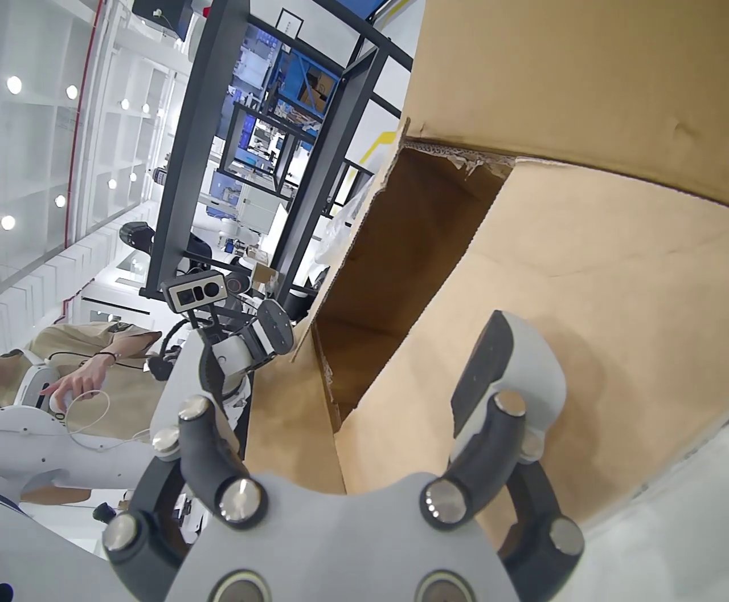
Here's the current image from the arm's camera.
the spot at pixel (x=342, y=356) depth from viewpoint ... 33.9 centimeters.
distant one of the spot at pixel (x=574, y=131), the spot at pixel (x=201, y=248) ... The spot at pixel (x=201, y=248).
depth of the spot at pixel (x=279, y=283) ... 86.3 centimeters.
